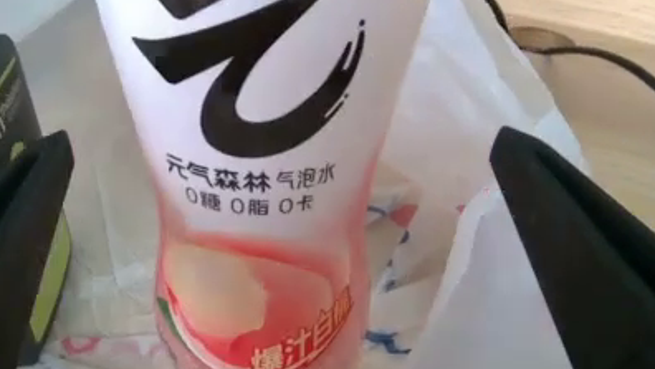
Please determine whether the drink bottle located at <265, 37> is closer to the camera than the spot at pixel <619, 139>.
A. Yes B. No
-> A.
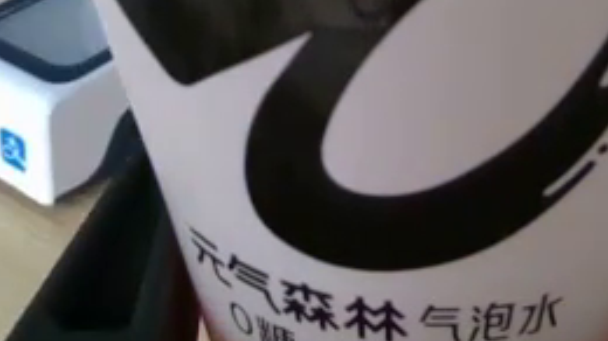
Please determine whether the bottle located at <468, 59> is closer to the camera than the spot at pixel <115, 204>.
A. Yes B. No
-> A.
